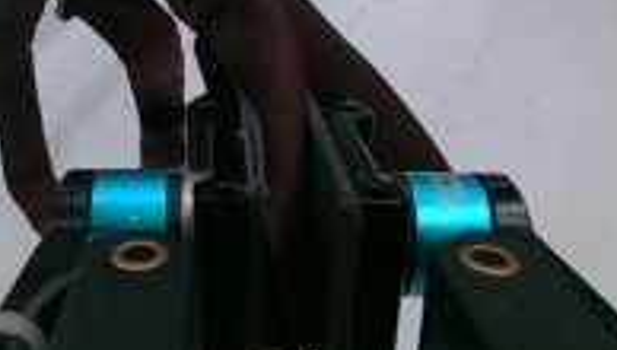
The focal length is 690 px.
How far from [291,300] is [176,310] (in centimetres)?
3.5

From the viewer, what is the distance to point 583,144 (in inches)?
9.95

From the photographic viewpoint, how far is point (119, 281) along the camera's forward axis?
64mm

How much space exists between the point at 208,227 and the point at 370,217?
0.71 inches

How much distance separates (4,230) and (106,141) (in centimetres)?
4.6

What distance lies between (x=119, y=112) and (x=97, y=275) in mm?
186

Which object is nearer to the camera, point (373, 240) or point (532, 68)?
point (373, 240)

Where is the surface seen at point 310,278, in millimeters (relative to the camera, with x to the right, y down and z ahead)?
(0, 14, 94)

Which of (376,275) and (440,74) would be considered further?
(440,74)

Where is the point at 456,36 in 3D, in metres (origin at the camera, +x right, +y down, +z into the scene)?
(0.057, -0.055, 0.280)

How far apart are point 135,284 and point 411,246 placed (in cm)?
3.1

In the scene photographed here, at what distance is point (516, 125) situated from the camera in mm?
255

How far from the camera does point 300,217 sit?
0.09 m

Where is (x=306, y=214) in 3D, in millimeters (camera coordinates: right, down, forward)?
(-1, 5, 93)

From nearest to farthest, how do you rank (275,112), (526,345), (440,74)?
(526,345) → (275,112) → (440,74)

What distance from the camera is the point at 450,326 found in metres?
0.07

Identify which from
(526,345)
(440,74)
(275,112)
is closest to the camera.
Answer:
(526,345)

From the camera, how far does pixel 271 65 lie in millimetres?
87

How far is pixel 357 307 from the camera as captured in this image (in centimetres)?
8.4

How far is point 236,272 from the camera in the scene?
0.265 feet

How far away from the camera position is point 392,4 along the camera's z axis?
288mm

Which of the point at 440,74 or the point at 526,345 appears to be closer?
the point at 526,345
